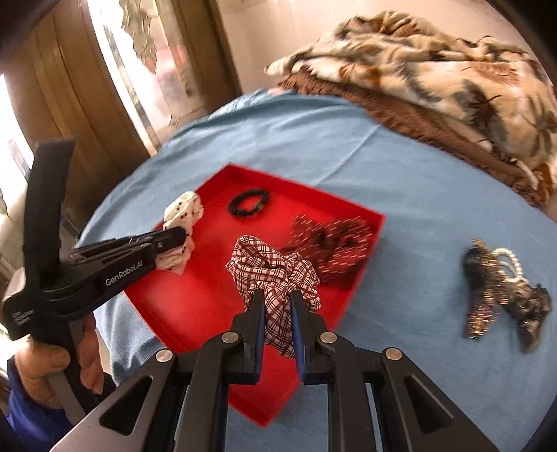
Measured from the camera, point (145,344) is 0.183 m away.
Comparing how far point (275,89) and point (403,210) are from the camera, the farther is point (275,89).
The estimated depth of point (375,94) from the camera is 0.393 m.
A straight line from point (145,344) to point (275,89) would be 0.824 m long.
The estimated depth of point (339,223) from the camera is 0.208 m.
When point (382,241) and point (448,163) are compared by distance to the camera, the closer is point (382,241).
